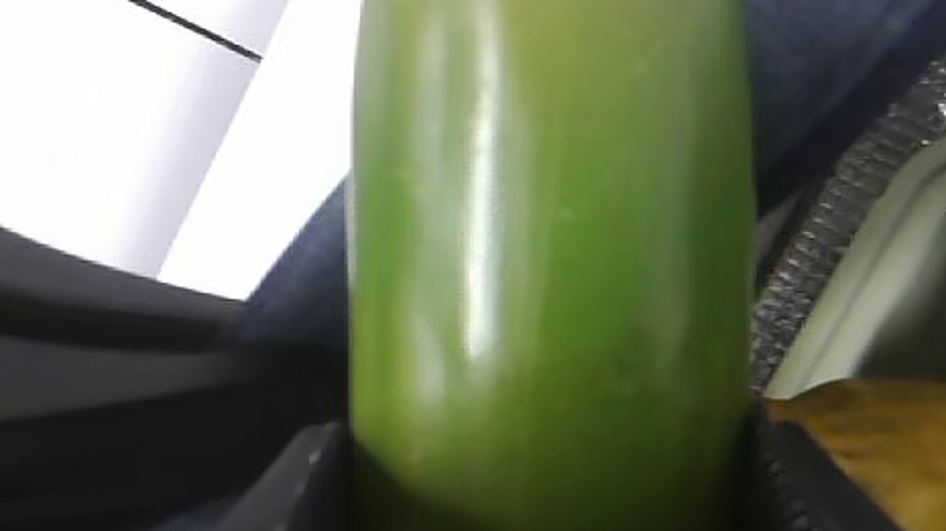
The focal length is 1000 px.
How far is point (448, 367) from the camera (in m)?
0.10
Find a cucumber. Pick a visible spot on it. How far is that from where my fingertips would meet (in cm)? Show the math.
Where the fingertips would meet: pixel (548, 486), depth ≈ 12.1 cm
Cucumber: pixel (550, 200), depth ≈ 9.7 cm
Forward = object depth − fingertip depth = 9.7 − 12.1 = -2.4 cm
Right of the fingertips ≈ 0.0 cm
Down from the fingertips ≈ -3.3 cm
Total distance = √(forward² + right² + down²) = √((-2.4)² + 0.0² + (-3.3)²) = 4.1 cm
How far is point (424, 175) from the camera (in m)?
0.10
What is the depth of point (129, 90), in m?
0.62
